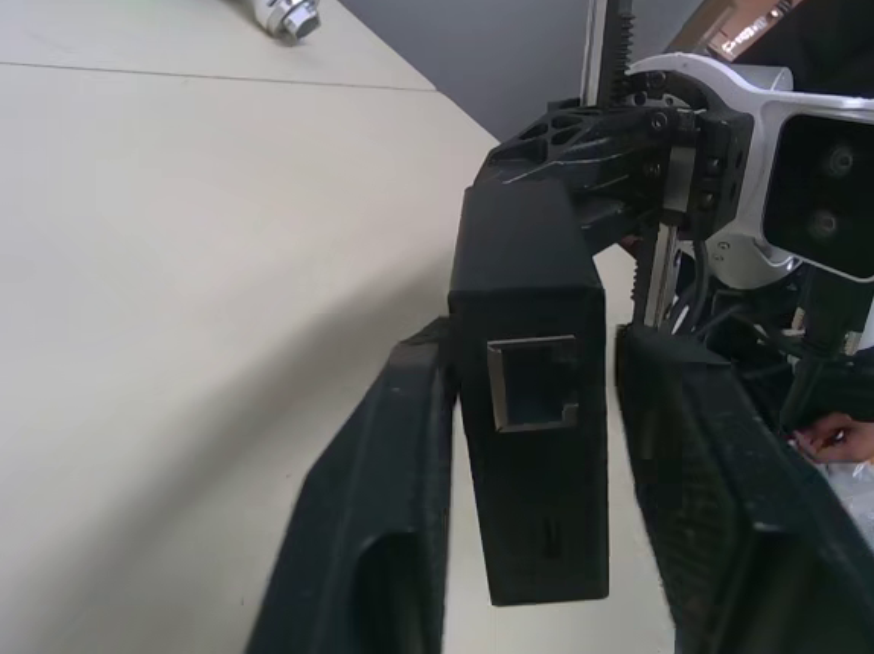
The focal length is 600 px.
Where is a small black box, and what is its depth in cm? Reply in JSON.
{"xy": [524, 409], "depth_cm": 9.0}
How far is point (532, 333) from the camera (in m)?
0.085
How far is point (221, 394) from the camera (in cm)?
21.0
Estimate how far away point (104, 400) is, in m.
0.183
